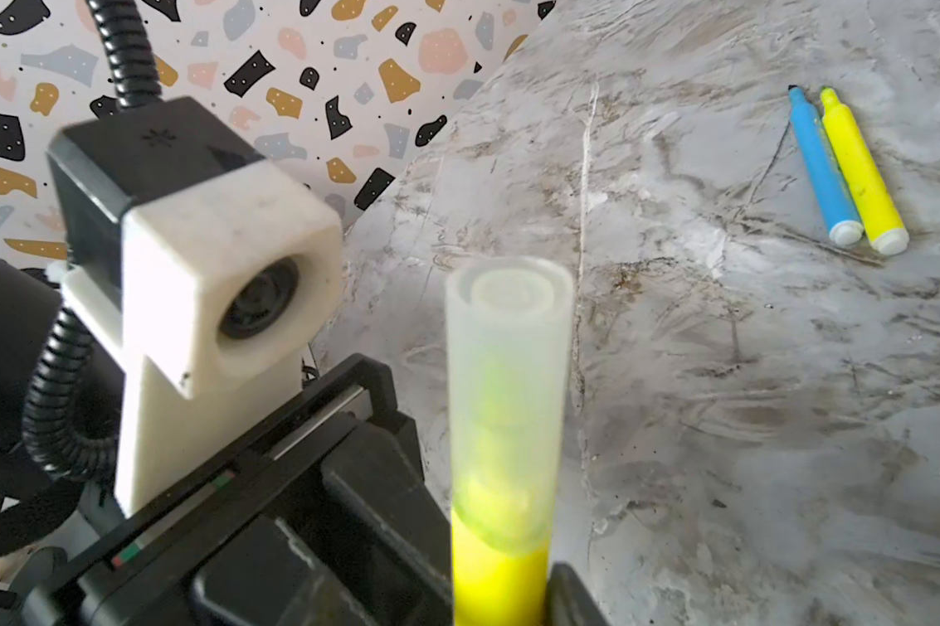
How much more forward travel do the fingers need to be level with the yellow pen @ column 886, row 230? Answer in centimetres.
20 centimetres.

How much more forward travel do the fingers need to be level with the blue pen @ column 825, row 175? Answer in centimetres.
24 centimetres.

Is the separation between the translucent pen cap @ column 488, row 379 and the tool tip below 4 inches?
Yep.

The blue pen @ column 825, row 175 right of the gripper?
Yep.

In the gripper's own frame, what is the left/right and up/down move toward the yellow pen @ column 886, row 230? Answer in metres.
0.23 metres right; 0.02 metres down.

